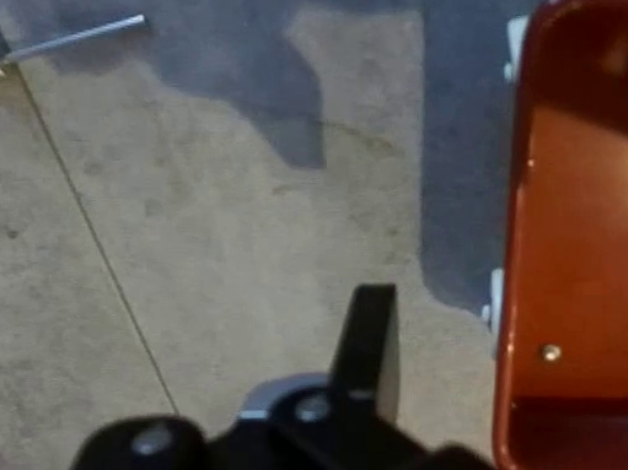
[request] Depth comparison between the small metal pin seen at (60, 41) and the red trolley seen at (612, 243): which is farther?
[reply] The small metal pin
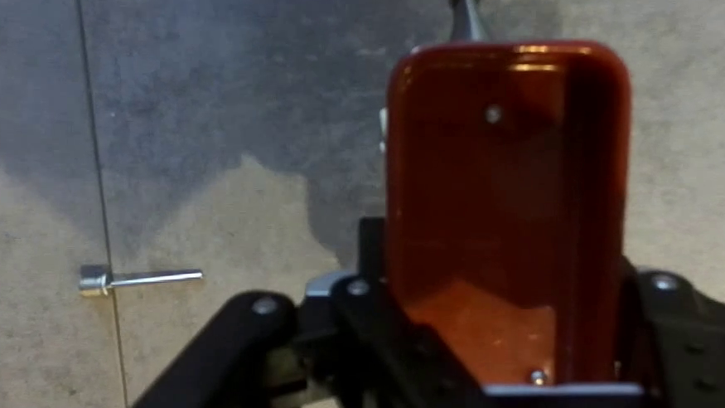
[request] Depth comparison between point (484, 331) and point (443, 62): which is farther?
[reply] Point (484, 331)
